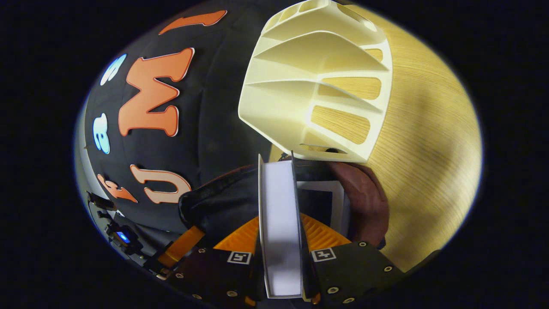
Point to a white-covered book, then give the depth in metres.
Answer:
(281, 222), 0.111 metres

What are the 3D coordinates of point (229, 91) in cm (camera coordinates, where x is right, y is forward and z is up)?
(-15.5, 40.1, 25.9)

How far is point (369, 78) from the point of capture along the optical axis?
0.486 ft

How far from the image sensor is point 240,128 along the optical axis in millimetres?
494

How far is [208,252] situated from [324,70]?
1.308ft

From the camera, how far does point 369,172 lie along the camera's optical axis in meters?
0.16

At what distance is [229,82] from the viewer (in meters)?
0.38

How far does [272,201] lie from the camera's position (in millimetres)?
125

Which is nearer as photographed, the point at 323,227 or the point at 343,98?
the point at 323,227

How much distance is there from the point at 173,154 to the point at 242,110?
36.9 centimetres

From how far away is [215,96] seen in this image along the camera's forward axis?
38.7cm

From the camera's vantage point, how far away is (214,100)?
1.296 ft

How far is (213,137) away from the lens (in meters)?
0.46

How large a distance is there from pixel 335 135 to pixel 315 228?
200 mm

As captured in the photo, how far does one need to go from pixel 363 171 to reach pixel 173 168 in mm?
621

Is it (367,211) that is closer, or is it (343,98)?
(367,211)

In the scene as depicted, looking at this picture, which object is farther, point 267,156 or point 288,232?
point 267,156

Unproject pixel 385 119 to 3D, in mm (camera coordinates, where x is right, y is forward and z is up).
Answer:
(153, 139, 62)
